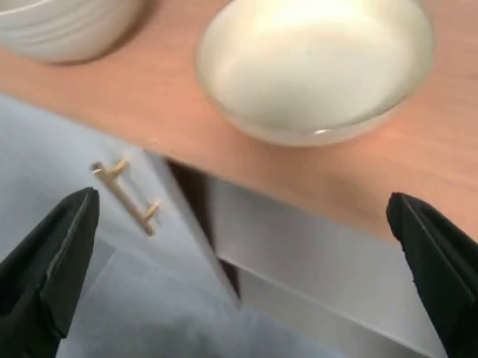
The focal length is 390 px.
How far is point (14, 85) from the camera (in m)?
0.322
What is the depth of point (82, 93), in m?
0.295
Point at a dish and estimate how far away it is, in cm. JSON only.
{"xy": [314, 59], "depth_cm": 26.2}
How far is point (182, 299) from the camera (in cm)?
96.9
